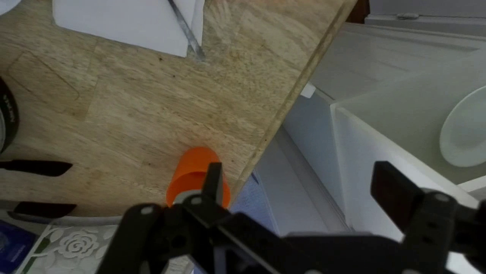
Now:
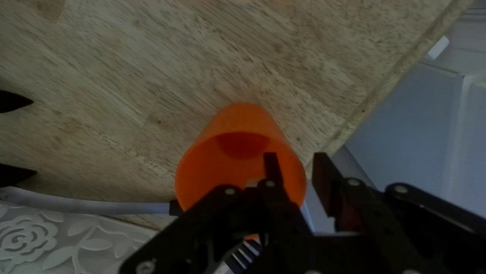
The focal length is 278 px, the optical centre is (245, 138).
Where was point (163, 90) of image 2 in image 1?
[150, 146]
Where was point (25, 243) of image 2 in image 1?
[81, 247]
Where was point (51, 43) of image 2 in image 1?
[81, 131]
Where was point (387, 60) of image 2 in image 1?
[270, 114]
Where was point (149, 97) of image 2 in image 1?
[142, 151]
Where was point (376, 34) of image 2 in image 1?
[261, 102]
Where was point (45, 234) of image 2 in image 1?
[91, 240]
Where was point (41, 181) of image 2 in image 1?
[80, 209]
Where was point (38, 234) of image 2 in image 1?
[86, 241]
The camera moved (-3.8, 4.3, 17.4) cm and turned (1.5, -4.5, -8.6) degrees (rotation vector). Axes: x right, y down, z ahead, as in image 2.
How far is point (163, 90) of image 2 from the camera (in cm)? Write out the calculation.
Same point in image 1: (150, 146)
Lens distortion: small
Corrected for the turn = (150, 146) rotated by (-1.5, 4.5, 8.6) degrees = (173, 141)
Shift in y = 141 − 90 = 51 px
Pixels from centre = 141 − 138 = 3 px
Depth = (focal length × move down − pixels from centre × move ahead) ÷ shift = (278 × 4.3 − 3 × 17.4) ÷ 51 = (1195.4 − 52.2) ÷ 51 = 1143.2 ÷ 51 = 22.4 cm
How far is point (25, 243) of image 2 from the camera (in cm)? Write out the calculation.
Same point in image 1: (81, 247)
Lens distortion: small
Corrected for the turn = (81, 247) rotated by (-1.5, 4.5, 8.6) degrees = (94, 227)
Shift in x = 94 − 25 = 69 px
Pixels from centre = 94 − 245 = -151 px
Depth = (focal length × move right − pixels from centre × move ahead) ÷ shift = (278 × (-3.8) − (-151) × 17.4) ÷ 69 = (-1056.4 − (-2627.4)) ÷ 69 = 1571 ÷ 69 = 22.8 cm
